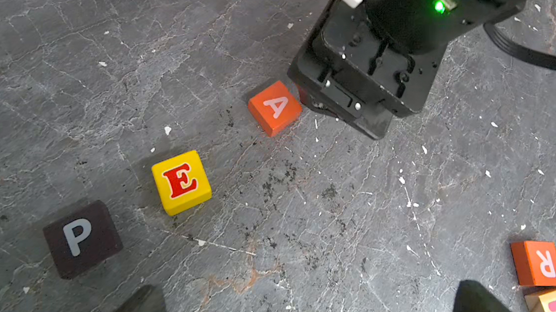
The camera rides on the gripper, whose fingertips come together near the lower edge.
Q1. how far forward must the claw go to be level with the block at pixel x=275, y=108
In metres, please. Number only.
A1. 0.169

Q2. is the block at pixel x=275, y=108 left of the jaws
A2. Yes.

